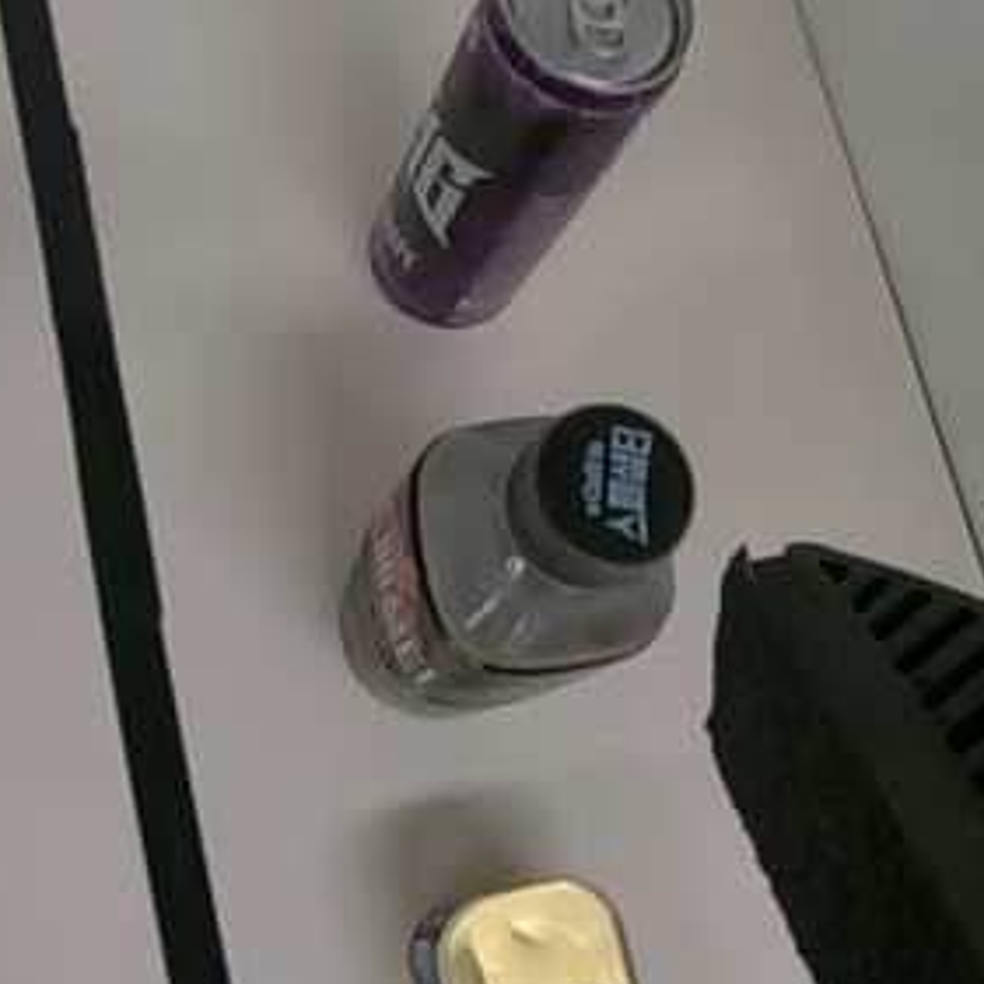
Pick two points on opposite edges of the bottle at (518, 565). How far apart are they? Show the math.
Actual span: about 6.8 cm
Edges: (495, 425), (539, 691)
Span in pixels = sqrt((539 - 495)^2 + (691 - 425)^2) = 270 px
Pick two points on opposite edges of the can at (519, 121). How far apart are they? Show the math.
Actual span: about 5.2 cm
Edges: (445, 72), (600, 175)
Span in pixels = sqrt((600 - 445)^2 + (175 - 72)^2) = 186 px
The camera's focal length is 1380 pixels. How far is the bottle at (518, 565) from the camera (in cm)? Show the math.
Depth = focal length * actual span / span in pixels = 1380 * 6.8 / 270 = 34.8 cm
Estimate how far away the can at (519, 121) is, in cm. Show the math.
Depth = focal length * actual span / span in pixels = 1380 * 5.2 / 186 = 38.6 cm
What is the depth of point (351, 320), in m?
0.489
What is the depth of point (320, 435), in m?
0.473
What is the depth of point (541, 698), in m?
0.462
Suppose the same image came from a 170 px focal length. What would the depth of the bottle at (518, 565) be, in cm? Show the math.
Depth = focal length * actual span / span in pixels = 170 * 6.8 / 270 = 4.3 cm
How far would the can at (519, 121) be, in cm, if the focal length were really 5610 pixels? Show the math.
Depth = focal length * actual span / span in pixels = 5610 * 5.2 / 186 = 156.8 cm
